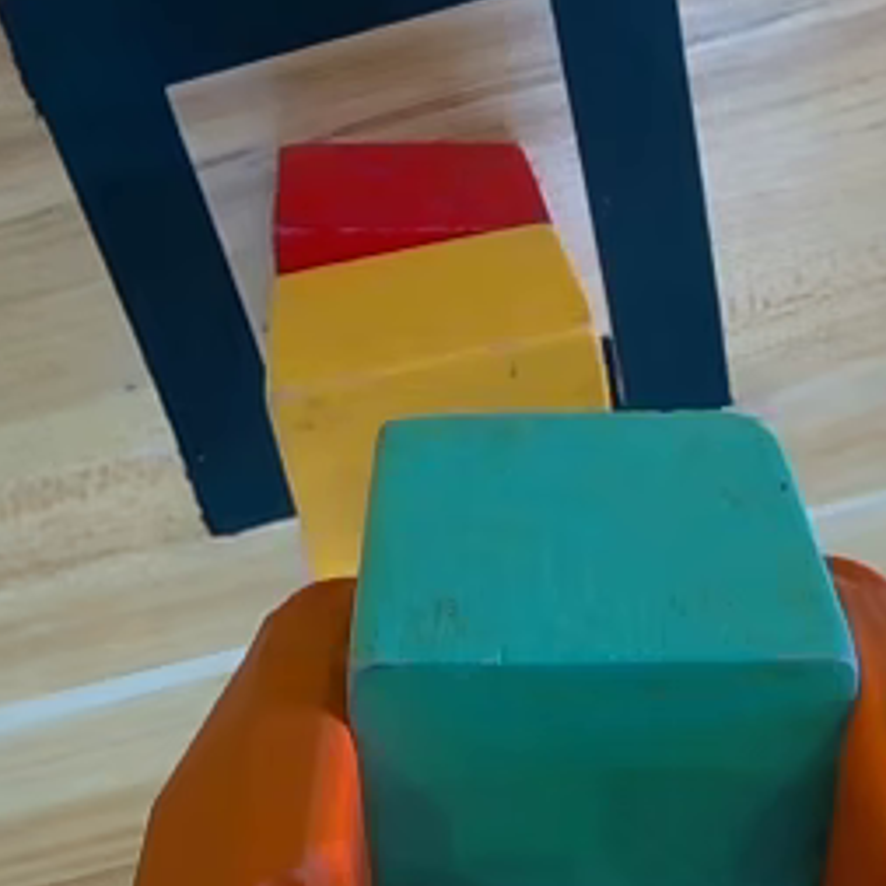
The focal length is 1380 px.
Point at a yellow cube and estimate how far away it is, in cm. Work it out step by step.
Position in the image: (471, 323)
Opposite edges: (277, 434), (599, 351)
Span in the image = sqrt((599 - 277)^2 + (434 - 351)^2) = 333 px
Physical span: about 3.9 cm
Depth = focal length * physical span / span in the image = 1380 * 3.9 / 333 = 16.2 cm
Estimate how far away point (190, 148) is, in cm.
22.3
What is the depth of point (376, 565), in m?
0.119
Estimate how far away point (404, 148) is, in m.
0.223
